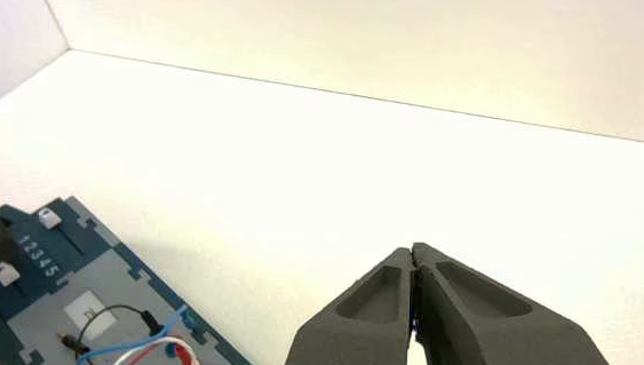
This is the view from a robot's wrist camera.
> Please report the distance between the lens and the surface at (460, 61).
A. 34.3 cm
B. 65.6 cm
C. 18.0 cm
B. 65.6 cm
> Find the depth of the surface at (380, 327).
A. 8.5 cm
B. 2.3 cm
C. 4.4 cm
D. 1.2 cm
A. 8.5 cm
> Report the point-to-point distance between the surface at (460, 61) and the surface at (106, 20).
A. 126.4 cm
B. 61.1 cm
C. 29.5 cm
B. 61.1 cm
